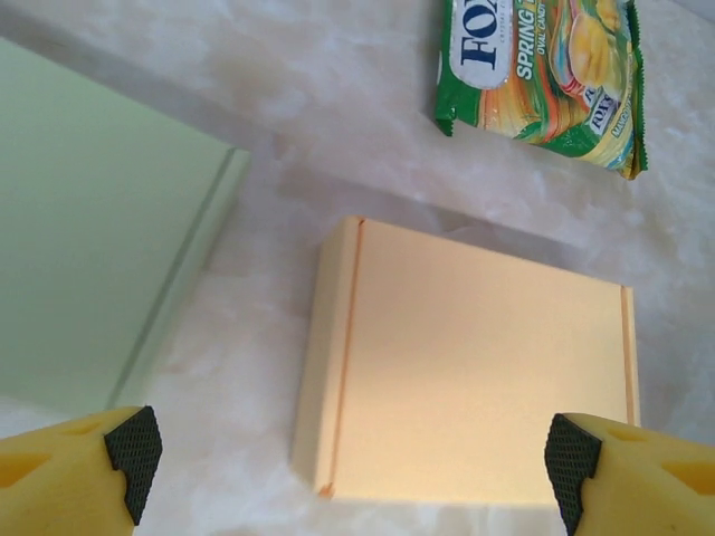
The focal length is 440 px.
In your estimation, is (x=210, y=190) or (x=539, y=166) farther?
(x=539, y=166)

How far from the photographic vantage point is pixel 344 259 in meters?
0.169

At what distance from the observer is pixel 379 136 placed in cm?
23.5

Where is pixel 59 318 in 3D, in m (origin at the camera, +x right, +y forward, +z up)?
(-0.088, 0.132, -0.014)

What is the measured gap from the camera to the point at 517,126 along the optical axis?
9.72 inches

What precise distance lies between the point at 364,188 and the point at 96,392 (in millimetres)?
149

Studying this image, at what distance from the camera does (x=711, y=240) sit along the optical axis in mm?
313

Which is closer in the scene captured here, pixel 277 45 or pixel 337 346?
pixel 337 346

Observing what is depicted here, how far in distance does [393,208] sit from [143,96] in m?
0.129

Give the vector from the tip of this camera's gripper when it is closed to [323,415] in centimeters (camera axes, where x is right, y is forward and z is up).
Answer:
(-1.0, 6.0, -1.6)

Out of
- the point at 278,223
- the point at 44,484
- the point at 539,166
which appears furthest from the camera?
the point at 539,166

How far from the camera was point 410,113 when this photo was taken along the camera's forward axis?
0.246 m

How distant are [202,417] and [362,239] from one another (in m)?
0.096

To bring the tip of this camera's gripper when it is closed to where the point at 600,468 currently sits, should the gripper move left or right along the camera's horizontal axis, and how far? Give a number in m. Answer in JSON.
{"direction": "right", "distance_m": 0.043}

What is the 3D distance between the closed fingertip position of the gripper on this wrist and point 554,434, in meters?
0.042

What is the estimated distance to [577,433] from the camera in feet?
0.271

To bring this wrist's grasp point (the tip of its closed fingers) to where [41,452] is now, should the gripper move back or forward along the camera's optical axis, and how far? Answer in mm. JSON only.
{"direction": "back", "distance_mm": 24}

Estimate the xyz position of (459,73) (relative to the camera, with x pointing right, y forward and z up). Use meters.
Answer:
(0.059, 0.237, 0.108)

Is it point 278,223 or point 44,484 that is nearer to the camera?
point 44,484

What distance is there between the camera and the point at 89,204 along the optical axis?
0.464 feet

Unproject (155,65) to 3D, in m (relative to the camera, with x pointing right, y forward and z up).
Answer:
(-0.090, 0.202, 0.096)

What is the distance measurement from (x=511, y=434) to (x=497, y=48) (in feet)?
0.663

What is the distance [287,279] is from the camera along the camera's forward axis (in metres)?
0.201

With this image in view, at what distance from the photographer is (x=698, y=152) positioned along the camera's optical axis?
1.085 feet

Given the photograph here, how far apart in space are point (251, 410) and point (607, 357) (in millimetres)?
163

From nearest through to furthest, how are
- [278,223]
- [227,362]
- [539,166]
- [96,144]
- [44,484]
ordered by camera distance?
[44,484] < [96,144] < [227,362] < [278,223] < [539,166]

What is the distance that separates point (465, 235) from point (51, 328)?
0.628ft
